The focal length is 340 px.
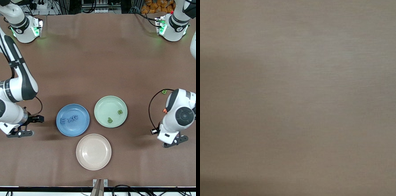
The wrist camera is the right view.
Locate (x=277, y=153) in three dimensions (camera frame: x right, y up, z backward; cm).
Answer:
(-1.4, -3.8, -23.2)

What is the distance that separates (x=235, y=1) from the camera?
0.217 metres

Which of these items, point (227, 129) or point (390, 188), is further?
point (390, 188)

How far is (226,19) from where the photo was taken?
21.7 centimetres

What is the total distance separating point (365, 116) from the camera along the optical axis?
241 millimetres

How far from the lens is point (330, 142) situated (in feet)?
0.781

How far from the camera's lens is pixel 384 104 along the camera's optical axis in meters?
0.242

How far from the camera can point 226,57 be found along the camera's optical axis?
0.219m

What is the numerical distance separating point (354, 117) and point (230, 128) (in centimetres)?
8.3

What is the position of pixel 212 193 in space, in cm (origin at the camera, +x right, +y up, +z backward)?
(-5.8, -6.5, -22.6)

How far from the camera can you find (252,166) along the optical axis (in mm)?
230

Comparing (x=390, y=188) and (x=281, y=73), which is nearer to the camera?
(x=281, y=73)

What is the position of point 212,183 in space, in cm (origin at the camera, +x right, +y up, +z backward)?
(-5.8, -5.8, -22.6)

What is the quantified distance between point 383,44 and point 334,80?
0.038 meters

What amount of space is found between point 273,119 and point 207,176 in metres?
0.060

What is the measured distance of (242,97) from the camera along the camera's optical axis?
22.4 centimetres

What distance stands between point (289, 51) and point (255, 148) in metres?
0.067

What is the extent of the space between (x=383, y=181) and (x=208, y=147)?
0.402 feet

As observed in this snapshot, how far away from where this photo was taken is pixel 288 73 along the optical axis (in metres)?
0.228

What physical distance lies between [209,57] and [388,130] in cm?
12.8
